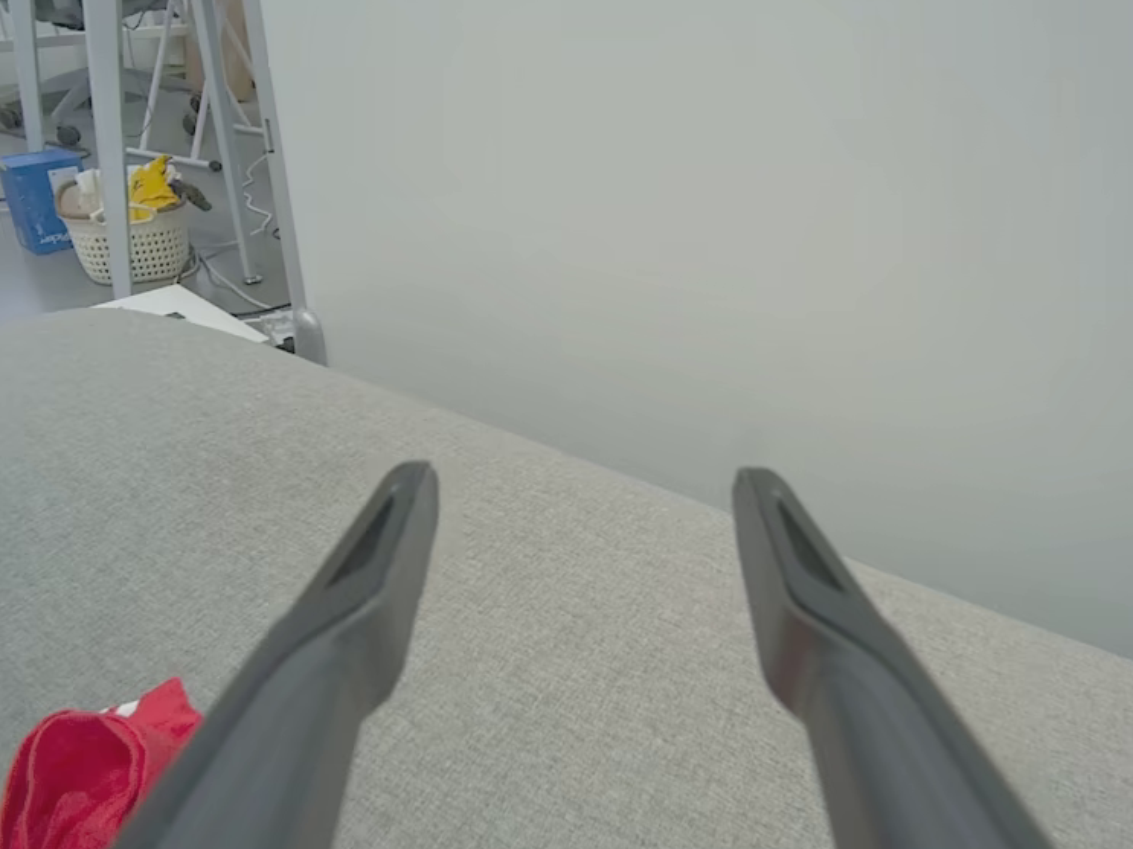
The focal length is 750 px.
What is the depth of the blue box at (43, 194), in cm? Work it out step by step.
True span ≈ 21.6 cm
Opposite edges: (37, 153), (53, 249)
Span in pixels = sqrt((53 - 37)^2 + (249 - 153)^2) = 97 px
Depth = focal length * true span / span in pixels = 750 * 21.6 / 97 = 167.0 cm
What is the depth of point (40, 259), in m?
1.75
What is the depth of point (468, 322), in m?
0.74
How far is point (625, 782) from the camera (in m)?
0.27
